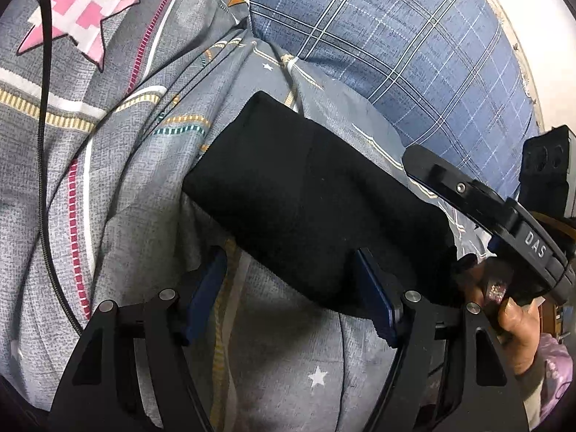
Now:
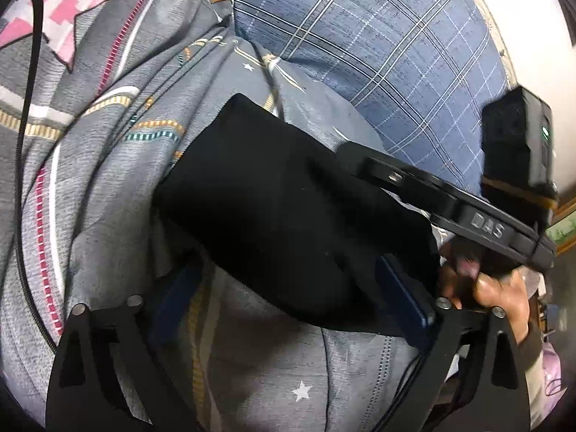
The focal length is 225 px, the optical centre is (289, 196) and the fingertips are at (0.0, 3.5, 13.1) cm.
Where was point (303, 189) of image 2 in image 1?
[323, 180]
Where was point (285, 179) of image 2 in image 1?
[306, 169]
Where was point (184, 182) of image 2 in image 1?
[211, 171]
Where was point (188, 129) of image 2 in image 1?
[214, 124]
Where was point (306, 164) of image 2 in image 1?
[326, 156]
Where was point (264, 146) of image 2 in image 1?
[286, 139]
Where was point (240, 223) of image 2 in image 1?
[264, 209]
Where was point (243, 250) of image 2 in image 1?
[266, 235]
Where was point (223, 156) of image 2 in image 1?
[248, 147]
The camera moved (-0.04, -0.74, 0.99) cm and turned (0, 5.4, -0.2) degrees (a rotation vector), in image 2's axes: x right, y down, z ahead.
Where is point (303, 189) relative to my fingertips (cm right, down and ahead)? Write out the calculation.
In image 1: (323, 180)
Lens distortion: small
Without the rotation = (323, 180) rotated by (0, -5.4, 0.2) degrees = (302, 180)
Shift in y = 180 − 189 = -9 px, too small to triangulate
Depth by eye ≈ 15.7 cm
Right of the camera = (x − centre x) × depth ÷ focal length = (303 − 289) × 15.7 ÷ 225 = 1.0 cm
Down from the camera = (y − centre y) × depth ÷ focal length = (189 − 196) × 15.7 ÷ 225 = -0.5 cm
From the fingertips = (right, down, depth) − fingertips = (1.0, -0.5, 15.7) − (0.0, 3.5, 13.1) = (1.0, -4.0, 2.6) cm
Would the fingertips close on that exact spot? no
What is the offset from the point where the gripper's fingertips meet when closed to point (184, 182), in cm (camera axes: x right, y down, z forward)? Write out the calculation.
In image 1: (211, 171)
Lens distortion: small
Without the rotation = (211, 171) rotated by (0, -5.4, 0.2) degrees = (186, 170)
Shift in y = 170 − 182 = -12 px
Pixels from centre = 170 − 196 = -26 px
Depth = (focal length × move down − pixels from centre × move ahead) ÷ shift = (225 × (-0.74) − (-26) × 0.99) ÷ (-12) = (-166.5 − (-25.74)) ÷ (-12) = -140.76 ÷ (-12) = 11.7 cm
Right of the camera ≈ -6.0 cm
Down from the camera ≈ -0.8 cm
From the fingertips = (right, down, depth) − fingertips = (-6.0, -0.8, 11.7) − (0.0, 3.5, 13.1) = (-6.0, -4.3, -1.4) cm
Would the fingertips close on that exact spot? no
